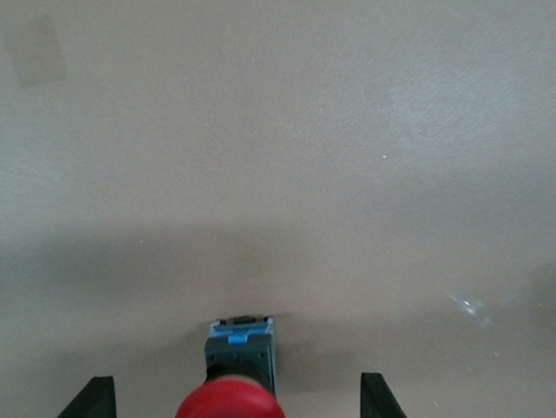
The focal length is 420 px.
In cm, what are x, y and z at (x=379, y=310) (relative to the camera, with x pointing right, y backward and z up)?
(5.1, -21.0, -5.1)

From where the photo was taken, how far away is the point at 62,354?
8.04 inches

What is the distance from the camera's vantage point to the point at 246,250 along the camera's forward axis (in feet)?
0.673

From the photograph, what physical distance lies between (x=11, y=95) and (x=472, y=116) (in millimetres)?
222

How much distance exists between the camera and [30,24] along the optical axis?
0.635 feet

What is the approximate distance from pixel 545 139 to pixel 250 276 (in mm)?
160

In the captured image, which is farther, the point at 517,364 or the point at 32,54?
the point at 517,364

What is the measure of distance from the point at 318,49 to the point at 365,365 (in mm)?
158

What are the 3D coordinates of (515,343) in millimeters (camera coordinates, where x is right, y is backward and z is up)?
(123, -215, -70)

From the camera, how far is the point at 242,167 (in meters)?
0.202

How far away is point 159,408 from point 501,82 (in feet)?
0.774

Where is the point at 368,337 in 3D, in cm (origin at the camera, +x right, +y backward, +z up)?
(4.6, -21.1, -6.6)

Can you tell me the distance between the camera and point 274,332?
204mm

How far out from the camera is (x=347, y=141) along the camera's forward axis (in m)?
0.204

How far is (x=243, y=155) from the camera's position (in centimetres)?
20.2

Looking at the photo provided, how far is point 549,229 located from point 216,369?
176 mm

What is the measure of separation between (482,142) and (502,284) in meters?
0.072

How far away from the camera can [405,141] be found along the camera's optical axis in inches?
8.07

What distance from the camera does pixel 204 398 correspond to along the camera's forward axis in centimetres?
13.8
